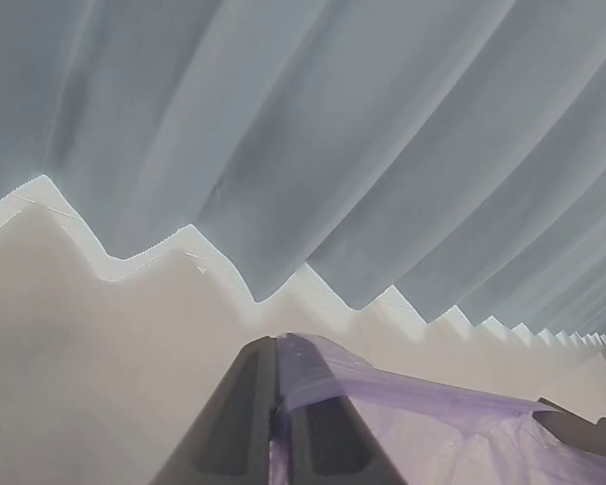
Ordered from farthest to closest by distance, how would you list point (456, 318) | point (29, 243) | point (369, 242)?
point (456, 318) > point (369, 242) > point (29, 243)

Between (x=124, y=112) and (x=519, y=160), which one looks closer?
(x=124, y=112)

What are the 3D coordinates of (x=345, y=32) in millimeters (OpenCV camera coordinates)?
(46, -207, 294)

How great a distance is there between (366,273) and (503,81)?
0.33 meters

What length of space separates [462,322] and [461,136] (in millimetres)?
548

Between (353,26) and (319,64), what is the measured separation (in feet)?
0.18

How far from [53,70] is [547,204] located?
0.70 metres

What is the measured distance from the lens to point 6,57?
20.0cm

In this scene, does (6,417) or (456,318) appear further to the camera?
(456,318)

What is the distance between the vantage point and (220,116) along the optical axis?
0.33m

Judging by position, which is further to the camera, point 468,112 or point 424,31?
point 468,112

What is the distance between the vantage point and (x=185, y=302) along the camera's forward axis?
446 mm

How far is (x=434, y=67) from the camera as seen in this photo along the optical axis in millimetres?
281

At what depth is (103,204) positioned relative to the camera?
34.7 centimetres

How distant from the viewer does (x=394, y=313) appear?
26.89 inches

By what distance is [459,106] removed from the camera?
0.37 meters

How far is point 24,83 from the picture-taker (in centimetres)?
23.8

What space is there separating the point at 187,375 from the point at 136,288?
0.13 meters

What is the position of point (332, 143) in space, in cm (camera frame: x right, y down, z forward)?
(3.3, -10.5, 35.4)

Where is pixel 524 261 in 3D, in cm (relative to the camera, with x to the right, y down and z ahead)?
(45.8, 5.6, 64.8)

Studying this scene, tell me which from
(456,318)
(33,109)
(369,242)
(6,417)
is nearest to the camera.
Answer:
(6,417)

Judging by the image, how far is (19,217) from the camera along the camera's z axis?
339 millimetres

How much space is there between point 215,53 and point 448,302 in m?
0.58
